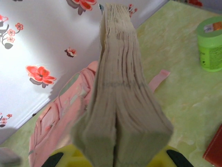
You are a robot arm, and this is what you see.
**Question:** Should the TCP slide left or right to align with the small green container at column 211, row 44?
**Answer:** right

**Question:** Determine if the end effector, advanced 0.31 m along its pointing direction, would still be short of the small green container at column 211, row 44. (yes/no)
**Answer:** no

**Question:** How much should the hand move up or down, in its own frame, to line up with the small green container at column 211, row 44, in m? Count down as positive.
**Answer:** -0.036

